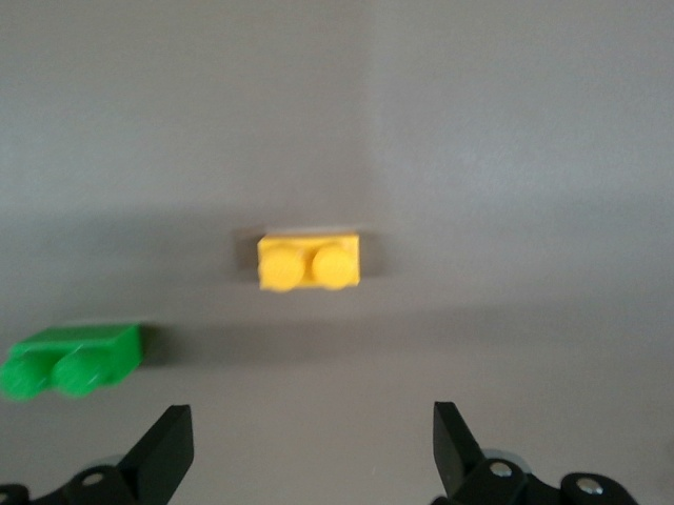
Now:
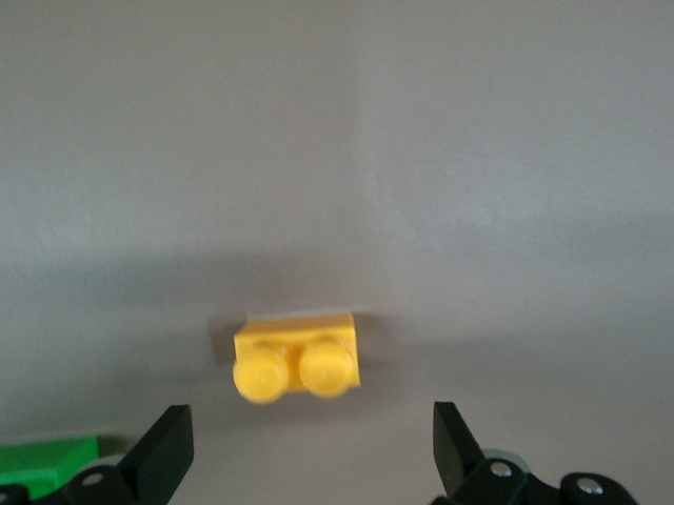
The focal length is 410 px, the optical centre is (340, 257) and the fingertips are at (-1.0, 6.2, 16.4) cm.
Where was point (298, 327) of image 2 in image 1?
[310, 236]
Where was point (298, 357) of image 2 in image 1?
[311, 257]
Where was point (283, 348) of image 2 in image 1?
[299, 250]
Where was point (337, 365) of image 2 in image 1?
[342, 263]
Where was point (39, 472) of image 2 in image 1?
[96, 341]
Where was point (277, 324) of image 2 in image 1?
[292, 235]
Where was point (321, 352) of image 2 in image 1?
[330, 254]
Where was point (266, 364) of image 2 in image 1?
[287, 259]
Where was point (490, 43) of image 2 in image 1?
out of view
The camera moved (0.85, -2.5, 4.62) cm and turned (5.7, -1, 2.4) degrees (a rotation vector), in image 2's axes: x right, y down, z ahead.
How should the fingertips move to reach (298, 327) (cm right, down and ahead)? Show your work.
Same point in image 1: (310, 236)
Lens distortion: small
Corrected for the turn = (310, 236) rotated by (-5.7, 1, -2.4) degrees = (317, 278)
Parallax in y = 278 - 327 = -49 px
Pixels from centre = 278 - 257 = 21 px
Depth = (focal length × move down - pixels from centre × move ahead) / parallax = (410 × (-2.5) - 21 × 4.62) / (-49) = (-1025 - 97.02) / (-49) = -1122.02 / (-49) = 22.9 cm
Right of the camera = (x - centre x) × depth / focal length = (298 - 340) × 22.9 / 410 = -2.3 cm
Down from the camera = (y - centre y) × depth / focal length = (327 - 257) × 22.9 / 410 = 3.9 cm
Offset = (right, down, depth) - fingertips = (-2.3, 3.9, 22.9) - (-1.0, 6.2, 16.4) = (-1.3, -2.3, 6.5) cm
If I closed now, would that point be between the fingertips? no
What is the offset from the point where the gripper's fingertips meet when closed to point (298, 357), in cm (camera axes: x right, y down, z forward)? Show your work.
Same point in image 1: (311, 257)
Lens distortion: small
Corrected for the turn = (311, 257) rotated by (-5.7, 1, -2.4) degrees = (319, 299)
Parallax in y = 299 - 357 = -58 px
Pixels from centre = 299 - 257 = 42 px
Depth = (focal length × move down - pixels from centre × move ahead) / parallax = (410 × (-2.5) - 42 × 4.62) / (-58) = (-1025 - 194.04) / (-58) = -1219.04 / (-58) = 21.0 cm
Right of the camera = (x - centre x) × depth / focal length = (298 - 340) × 21.0 / 410 = -2.2 cm
Down from the camera = (y - centre y) × depth / focal length = (357 - 257) × 21.0 / 410 = 5.1 cm
Offset = (right, down, depth) - fingertips = (-2.2, 5.1, 21.0) - (-1.0, 6.2, 16.4) = (-1.2, -1.1, 4.6) cm
If I closed now, would that point be between the fingertips? no
